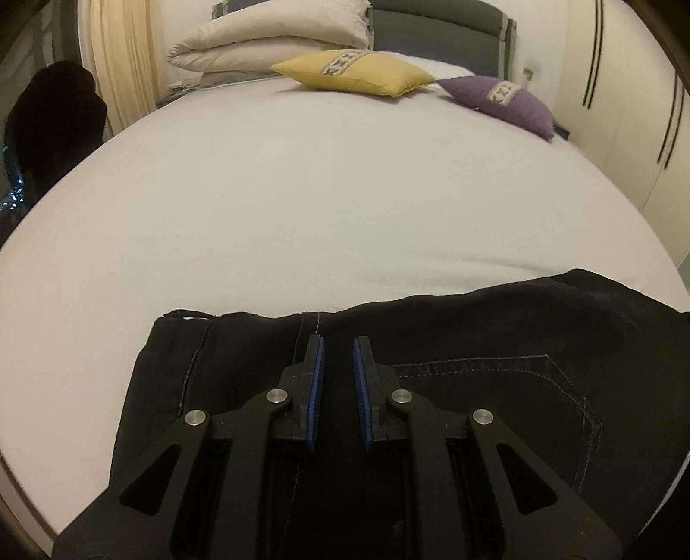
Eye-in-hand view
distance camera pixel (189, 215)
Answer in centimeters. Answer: Roughly 33.3 cm
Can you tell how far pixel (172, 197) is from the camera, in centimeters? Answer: Roughly 36.5 cm
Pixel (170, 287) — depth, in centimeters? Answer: Roughly 25.4 cm
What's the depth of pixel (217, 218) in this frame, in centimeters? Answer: Roughly 32.7 cm
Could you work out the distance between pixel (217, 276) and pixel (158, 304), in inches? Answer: Roughly 2.9 in
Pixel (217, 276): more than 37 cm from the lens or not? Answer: No
